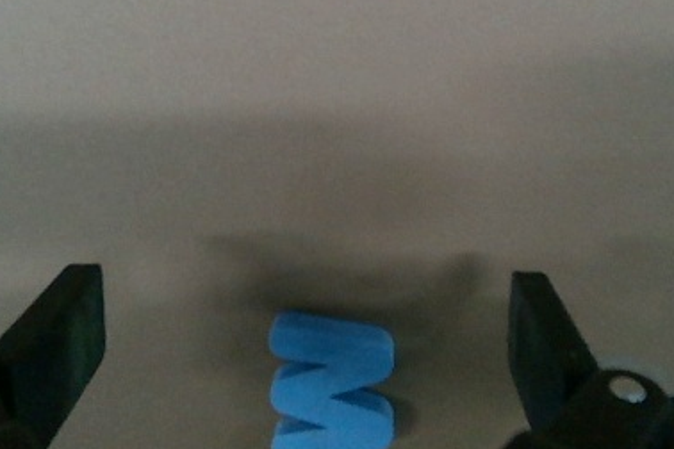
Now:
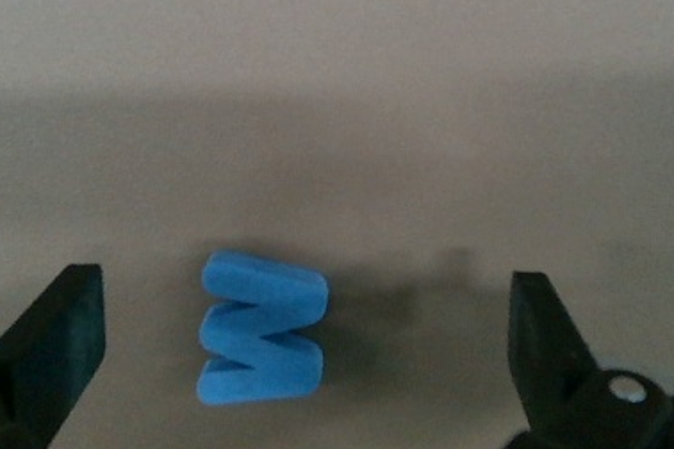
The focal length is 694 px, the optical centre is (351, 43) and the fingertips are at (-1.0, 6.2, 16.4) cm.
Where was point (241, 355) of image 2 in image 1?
[312, 415]
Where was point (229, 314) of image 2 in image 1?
[297, 375]
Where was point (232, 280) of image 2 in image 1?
[299, 342]
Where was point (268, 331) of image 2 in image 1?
[337, 390]
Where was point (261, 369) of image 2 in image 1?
[333, 429]
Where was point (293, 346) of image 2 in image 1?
[363, 404]
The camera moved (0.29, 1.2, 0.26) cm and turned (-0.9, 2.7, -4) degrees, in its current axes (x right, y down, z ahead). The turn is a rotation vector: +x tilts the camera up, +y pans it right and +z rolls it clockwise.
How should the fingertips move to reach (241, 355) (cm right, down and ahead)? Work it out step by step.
Match in image 1: (312, 415)
Lens distortion: small
Without the rotation = (312, 415) rotated by (0.9, -2.7, 4) degrees = (254, 398)
Parallax in y = 398 - 355 = 43 px
Pixels from centre = 398 - 43 = 355 px
Depth = (focal length · move down - pixels from centre · move ahead) / parallax = (694 · 1.2 - 355 · 0.26) / 43 = (832.8 - 92.3) / 43 = 740.5 / 43 = 17.2 cm
Right of the camera = (x - centre x) · depth / focal length = (241 - 351) · 17.2 / 694 = -2.7 cm
Down from the camera = (y - centre y) · depth / focal length = (355 - 43) · 17.2 / 694 = 7.7 cm
From the fingertips = (right, down, depth) - fingertips = (-2.7, 7.7, 17.2) - (-1.0, 6.2, 16.4) = (-1.7, 1.5, 0.8) cm
Would closing now pinch that exact spot? maybe
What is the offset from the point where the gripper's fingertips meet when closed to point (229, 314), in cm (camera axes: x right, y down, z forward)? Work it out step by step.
Match in image 1: (297, 375)
Lens distortion: small
Without the rotation = (297, 375) rotated by (0.9, -2.7, 4) degrees = (242, 358)
Parallax in y = 358 - 314 = 44 px
Pixels from centre = 358 - 43 = 315 px
Depth = (focal length · move down - pixels from centre · move ahead) / parallax = (694 · 1.2 - 315 · 0.26) / 44 = (832.8 - 81.9) / 44 = 750.9 / 44 = 17.1 cm
Right of the camera = (x - centre x) · depth / focal length = (229 - 351) · 17.1 / 694 = -3.0 cm
Down from the camera = (y - centre y) · depth / focal length = (314 - 43) · 17.1 / 694 = 6.7 cm
From the fingertips = (right, down, depth) - fingertips = (-3.0, 6.7, 17.1) - (-1.0, 6.2, 16.4) = (-2.0, 0.5, 0.7) cm
Would closing now pinch that exact spot? maybe
